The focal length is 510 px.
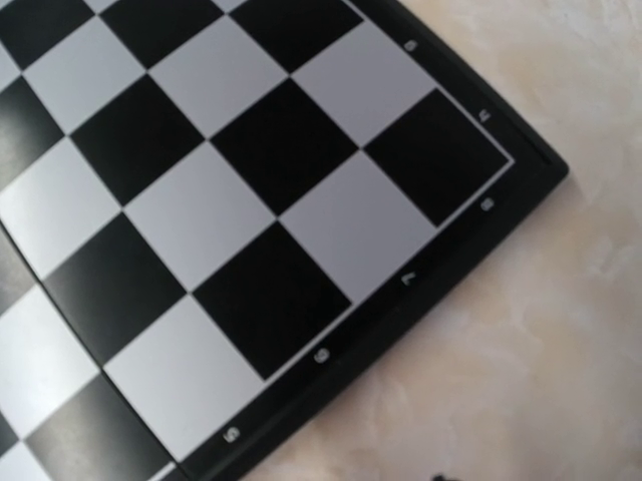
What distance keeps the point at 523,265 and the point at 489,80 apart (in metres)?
0.065

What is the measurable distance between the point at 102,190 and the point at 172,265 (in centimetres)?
3.1

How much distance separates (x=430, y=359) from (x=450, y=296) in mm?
20

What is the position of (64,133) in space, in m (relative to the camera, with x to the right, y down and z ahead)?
(-0.077, -0.033, 0.145)

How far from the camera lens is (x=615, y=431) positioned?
0.144 meters

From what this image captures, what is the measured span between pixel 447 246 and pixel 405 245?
0.47 inches

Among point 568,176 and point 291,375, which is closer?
point 291,375

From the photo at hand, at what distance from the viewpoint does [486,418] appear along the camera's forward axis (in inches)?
5.72

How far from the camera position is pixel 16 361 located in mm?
131

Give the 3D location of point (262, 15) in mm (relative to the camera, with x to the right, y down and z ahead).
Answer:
(-17, -72, 155)

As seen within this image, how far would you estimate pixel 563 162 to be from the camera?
146mm

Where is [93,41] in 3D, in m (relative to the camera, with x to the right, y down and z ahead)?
(-0.072, -0.065, 0.152)

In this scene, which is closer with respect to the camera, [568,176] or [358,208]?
[358,208]

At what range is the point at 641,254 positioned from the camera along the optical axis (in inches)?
6.15

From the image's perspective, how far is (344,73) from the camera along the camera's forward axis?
15.0 centimetres

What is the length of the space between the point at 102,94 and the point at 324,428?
0.398 ft

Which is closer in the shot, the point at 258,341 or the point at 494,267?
the point at 258,341

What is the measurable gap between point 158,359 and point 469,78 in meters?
0.123

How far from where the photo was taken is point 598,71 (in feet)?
0.561

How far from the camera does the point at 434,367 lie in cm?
14.8

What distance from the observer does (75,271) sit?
137mm
